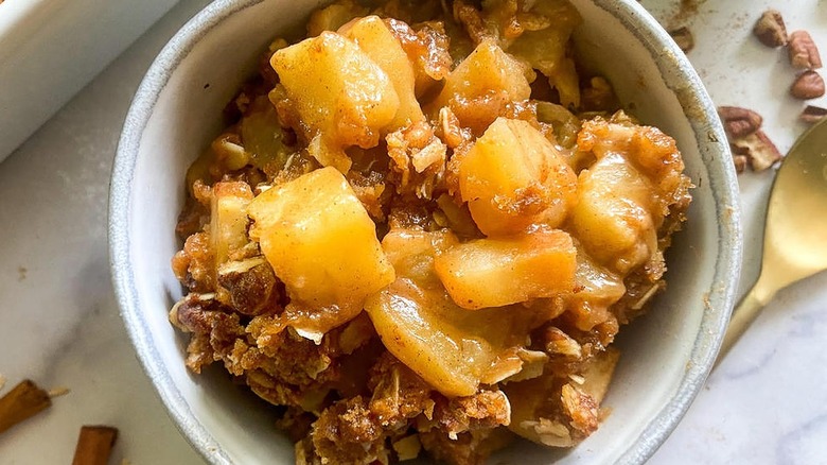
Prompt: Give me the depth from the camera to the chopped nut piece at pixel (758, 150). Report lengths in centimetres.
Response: Roughly 33.9 centimetres from the viewpoint.

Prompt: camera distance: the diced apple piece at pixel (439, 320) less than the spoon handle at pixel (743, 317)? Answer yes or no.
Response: yes

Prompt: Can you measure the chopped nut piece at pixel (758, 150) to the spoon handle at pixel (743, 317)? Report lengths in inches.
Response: The distance is about 1.7 inches.

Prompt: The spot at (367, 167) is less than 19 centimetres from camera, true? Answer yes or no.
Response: no

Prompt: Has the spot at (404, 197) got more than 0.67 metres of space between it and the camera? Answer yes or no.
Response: no

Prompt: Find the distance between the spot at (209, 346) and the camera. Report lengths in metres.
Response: Approximately 0.289 metres.

